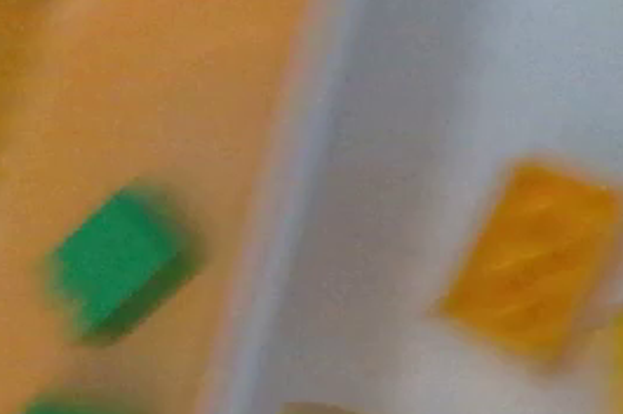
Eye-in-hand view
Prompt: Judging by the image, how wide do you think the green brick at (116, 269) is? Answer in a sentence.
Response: The green brick at (116, 269) measures 0.041 metres across.

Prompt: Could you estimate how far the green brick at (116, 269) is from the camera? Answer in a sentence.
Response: Along the camera's viewing axis, the green brick at (116, 269) is 0.274 metres out.

